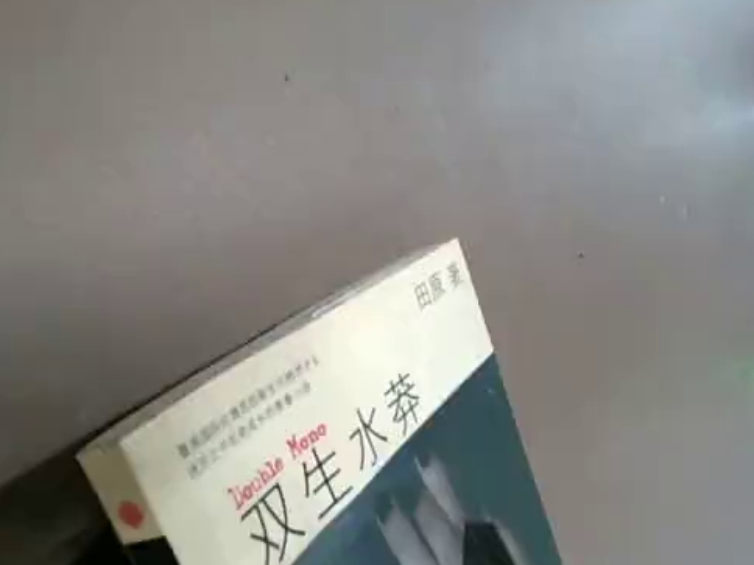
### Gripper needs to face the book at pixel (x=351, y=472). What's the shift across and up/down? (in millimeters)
12 mm to the right, 11 mm up.

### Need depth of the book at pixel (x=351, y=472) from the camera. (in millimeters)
169 mm.

